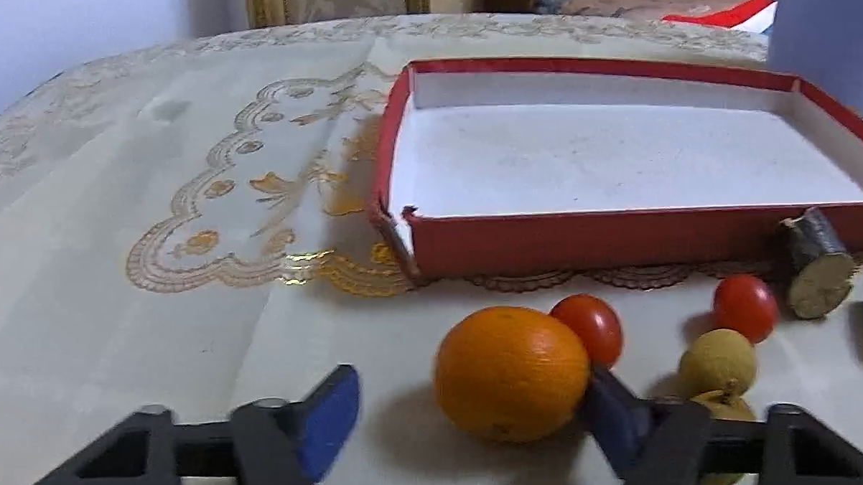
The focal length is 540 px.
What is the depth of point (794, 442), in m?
0.080
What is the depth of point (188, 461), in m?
0.083
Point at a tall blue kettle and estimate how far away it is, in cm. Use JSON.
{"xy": [843, 30], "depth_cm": 38.6}
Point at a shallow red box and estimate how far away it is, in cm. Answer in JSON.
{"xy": [508, 166], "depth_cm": 29.5}
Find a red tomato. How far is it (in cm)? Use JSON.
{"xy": [588, 315], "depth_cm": 16.9}
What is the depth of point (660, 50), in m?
0.527
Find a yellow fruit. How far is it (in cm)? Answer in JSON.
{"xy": [512, 370], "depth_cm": 13.5}
